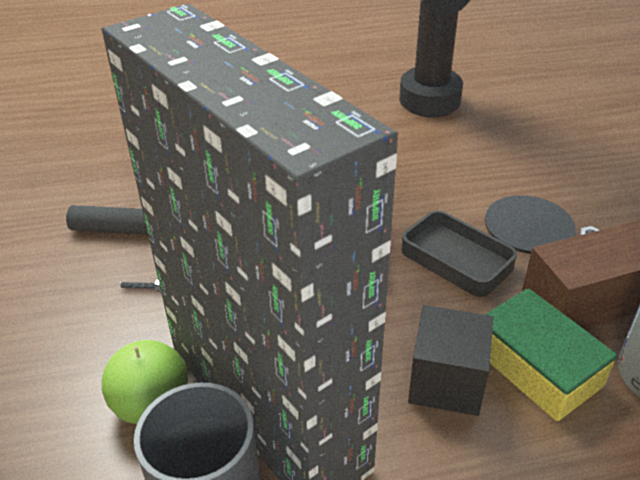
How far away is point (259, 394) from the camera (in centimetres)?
44.8

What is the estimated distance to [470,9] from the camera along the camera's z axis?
1.111 metres

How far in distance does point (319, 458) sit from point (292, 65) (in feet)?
2.155

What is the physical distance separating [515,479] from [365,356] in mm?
176

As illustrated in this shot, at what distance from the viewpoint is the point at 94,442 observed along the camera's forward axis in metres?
0.521

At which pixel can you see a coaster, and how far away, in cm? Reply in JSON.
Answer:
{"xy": [528, 222], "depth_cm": 70.1}

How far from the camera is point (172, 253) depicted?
0.471 meters

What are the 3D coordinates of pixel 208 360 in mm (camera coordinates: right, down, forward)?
(-81, 87, 511)

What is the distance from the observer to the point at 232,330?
0.438 m

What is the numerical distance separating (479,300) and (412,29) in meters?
0.570

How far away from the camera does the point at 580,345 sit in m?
0.533

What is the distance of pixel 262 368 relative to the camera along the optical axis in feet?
1.386

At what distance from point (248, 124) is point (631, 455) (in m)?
0.381

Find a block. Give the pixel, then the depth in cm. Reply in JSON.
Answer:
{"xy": [597, 271], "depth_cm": 56.9}

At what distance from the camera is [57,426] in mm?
532

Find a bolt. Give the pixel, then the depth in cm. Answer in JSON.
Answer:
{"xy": [141, 285], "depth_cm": 63.7}

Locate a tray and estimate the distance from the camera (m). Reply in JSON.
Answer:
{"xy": [459, 252], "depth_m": 0.669}

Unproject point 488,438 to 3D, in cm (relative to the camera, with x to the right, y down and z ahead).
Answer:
(12.5, 14.7, 51.7)
